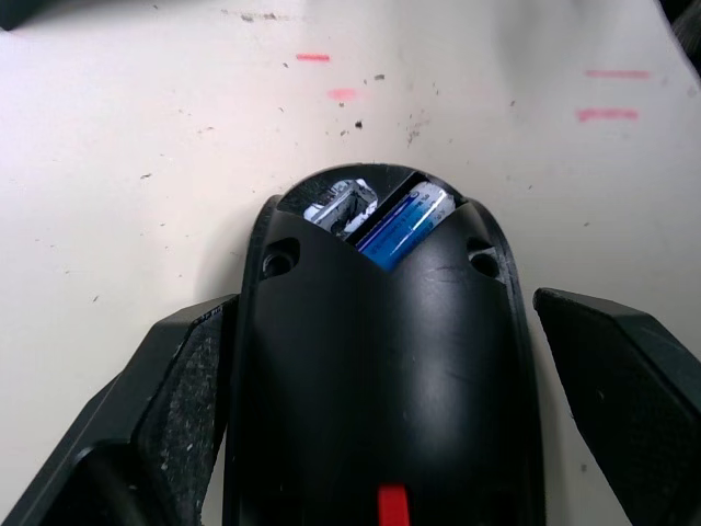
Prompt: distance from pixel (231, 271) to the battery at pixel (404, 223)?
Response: roughly 5 cm

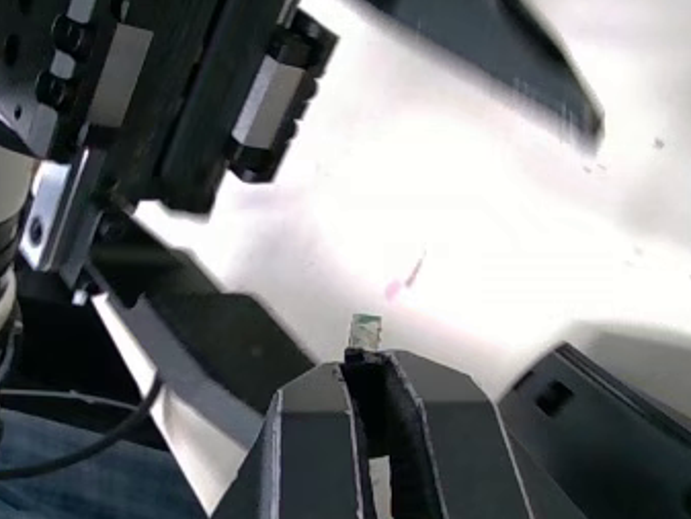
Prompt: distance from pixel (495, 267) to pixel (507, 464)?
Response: roughly 17 cm

